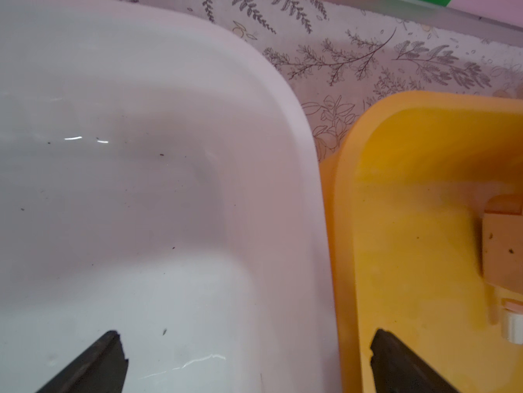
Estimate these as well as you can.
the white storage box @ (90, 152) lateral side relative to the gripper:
left
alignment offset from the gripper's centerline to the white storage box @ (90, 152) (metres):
0.086 to the left, 0.042 up
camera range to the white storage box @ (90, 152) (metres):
0.139
